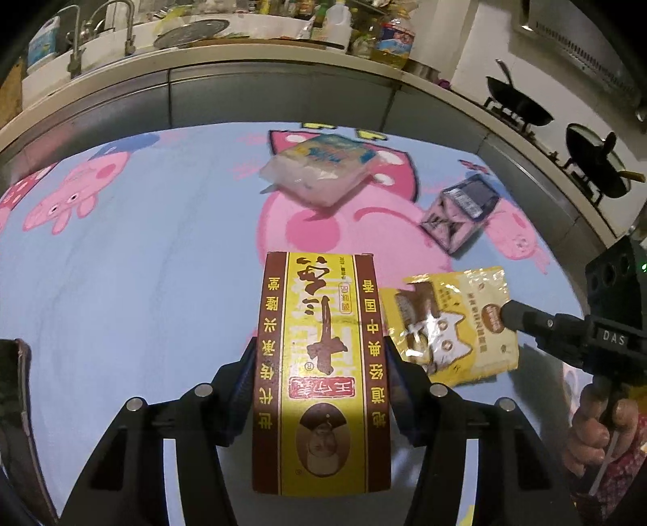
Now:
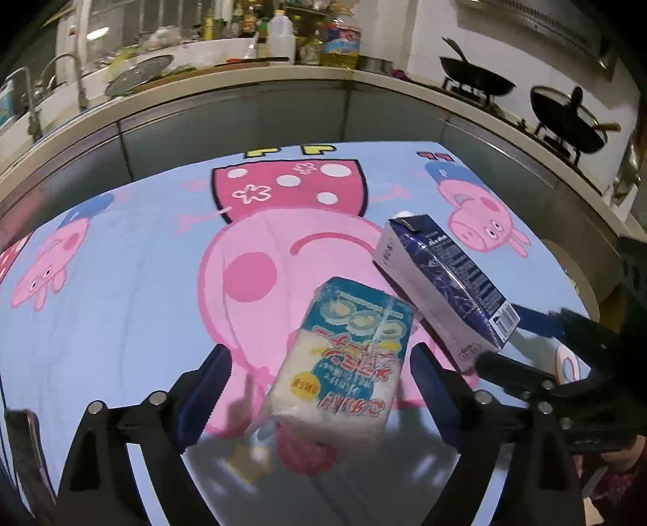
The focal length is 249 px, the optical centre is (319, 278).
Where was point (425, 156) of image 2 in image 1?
[466, 165]
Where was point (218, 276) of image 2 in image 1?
[280, 224]
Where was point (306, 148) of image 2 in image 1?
[361, 132]
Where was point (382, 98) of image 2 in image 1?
[426, 104]
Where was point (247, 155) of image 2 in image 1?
[303, 125]
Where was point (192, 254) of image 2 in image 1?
[252, 200]
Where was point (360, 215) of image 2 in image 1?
[413, 200]
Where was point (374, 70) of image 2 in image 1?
[421, 75]
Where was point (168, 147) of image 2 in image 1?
[214, 105]
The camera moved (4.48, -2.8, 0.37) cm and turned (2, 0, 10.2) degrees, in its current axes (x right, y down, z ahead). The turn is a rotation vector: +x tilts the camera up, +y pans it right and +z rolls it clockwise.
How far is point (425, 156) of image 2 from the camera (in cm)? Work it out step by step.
Match in image 1: (466, 165)
Lens distortion: too large to triangulate
Estimated depth ≈ 37.4 cm
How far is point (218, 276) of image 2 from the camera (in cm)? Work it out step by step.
Match in image 1: (280, 224)
Lens distortion: too large to triangulate
Estimated depth ≈ 18.9 cm
